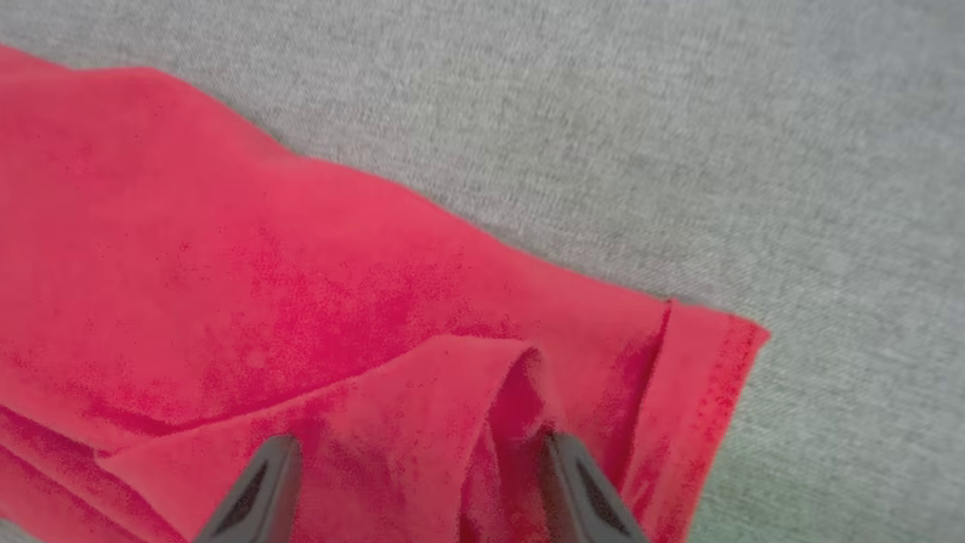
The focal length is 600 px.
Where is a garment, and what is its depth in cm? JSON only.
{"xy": [9, 286], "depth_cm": 14.8}
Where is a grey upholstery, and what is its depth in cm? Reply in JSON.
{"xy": [818, 119], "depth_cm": 13.7}
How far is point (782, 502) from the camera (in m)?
0.125
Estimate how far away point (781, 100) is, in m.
0.139
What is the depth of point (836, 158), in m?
0.135
